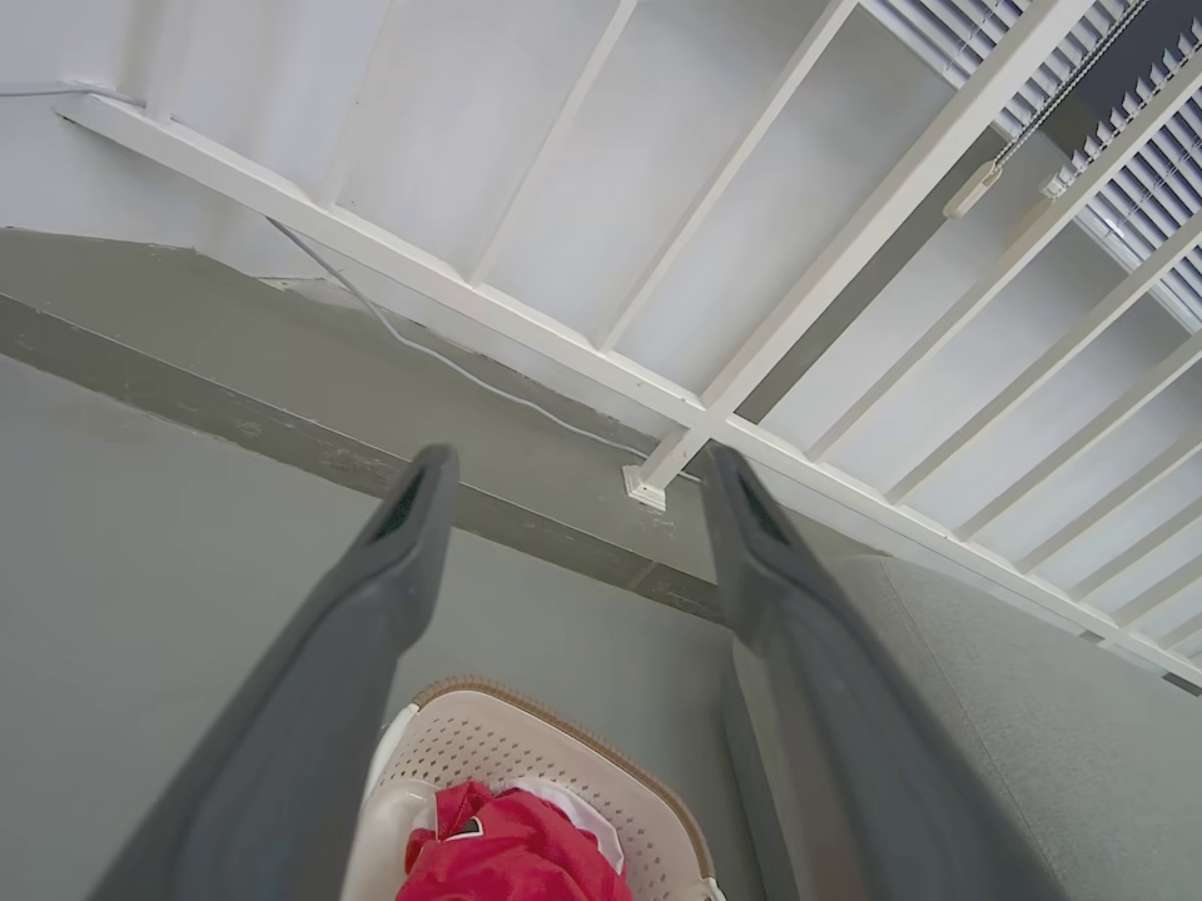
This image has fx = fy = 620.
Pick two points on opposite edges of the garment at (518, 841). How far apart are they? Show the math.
Physical span ~ 15.0 cm
Edge pixels: (408, 841), (596, 841)
Apparent span = 596 - 408 = 188 px
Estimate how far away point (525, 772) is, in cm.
52.6
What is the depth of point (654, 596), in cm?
91.9
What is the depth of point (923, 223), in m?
0.928
